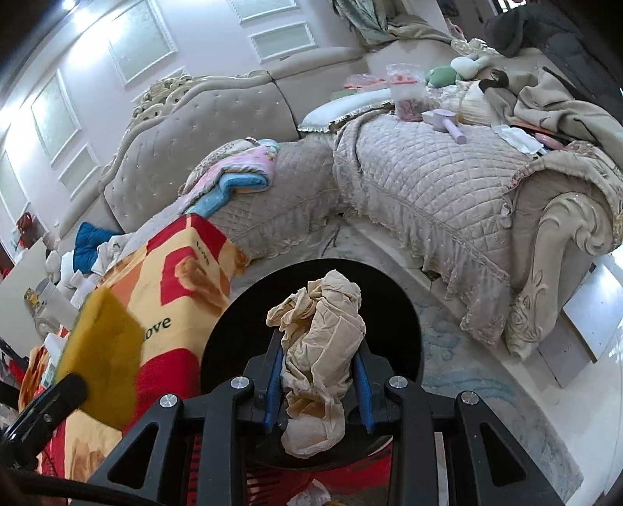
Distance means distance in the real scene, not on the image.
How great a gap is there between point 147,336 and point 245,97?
5.207ft

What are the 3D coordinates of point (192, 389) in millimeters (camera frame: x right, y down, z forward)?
(-114, 107, 189)

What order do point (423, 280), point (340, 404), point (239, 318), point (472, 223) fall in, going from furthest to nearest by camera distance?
point (423, 280)
point (472, 223)
point (239, 318)
point (340, 404)

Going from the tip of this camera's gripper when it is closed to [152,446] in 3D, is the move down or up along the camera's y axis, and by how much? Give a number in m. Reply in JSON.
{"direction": "down", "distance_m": 0.017}

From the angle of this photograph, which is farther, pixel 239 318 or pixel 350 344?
pixel 239 318

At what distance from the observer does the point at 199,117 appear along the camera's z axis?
3.784 ft

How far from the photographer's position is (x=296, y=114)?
139.2 centimetres

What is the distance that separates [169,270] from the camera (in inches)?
13.83

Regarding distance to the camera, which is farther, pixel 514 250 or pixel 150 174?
pixel 150 174

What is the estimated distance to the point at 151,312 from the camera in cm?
28.0

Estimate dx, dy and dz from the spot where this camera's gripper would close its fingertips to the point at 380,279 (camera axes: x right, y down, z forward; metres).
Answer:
(0.061, -0.034, 0.084)

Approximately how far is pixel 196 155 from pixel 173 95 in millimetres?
574

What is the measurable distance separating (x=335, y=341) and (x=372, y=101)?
1398 mm

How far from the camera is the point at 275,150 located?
101.7 centimetres

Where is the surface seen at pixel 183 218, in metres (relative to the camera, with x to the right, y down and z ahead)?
(-0.335, -0.152, 0.546)

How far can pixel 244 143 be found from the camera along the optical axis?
102.5 centimetres

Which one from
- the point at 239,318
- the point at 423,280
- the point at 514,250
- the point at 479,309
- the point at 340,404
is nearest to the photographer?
the point at 340,404

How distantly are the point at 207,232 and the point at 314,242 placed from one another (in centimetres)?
66.1

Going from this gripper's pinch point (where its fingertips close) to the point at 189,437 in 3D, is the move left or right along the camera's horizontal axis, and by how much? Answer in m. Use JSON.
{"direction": "left", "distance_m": 0.044}

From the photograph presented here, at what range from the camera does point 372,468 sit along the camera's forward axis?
0.900ft

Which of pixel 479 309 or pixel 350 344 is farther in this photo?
pixel 479 309

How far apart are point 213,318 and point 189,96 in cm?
166.8

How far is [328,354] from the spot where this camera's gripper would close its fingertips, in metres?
0.04

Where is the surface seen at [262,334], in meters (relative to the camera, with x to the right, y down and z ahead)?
(-0.057, 0.066, 0.264)

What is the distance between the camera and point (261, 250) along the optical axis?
1.13 metres

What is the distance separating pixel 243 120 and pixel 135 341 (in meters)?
1.51

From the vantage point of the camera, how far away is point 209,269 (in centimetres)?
43.5
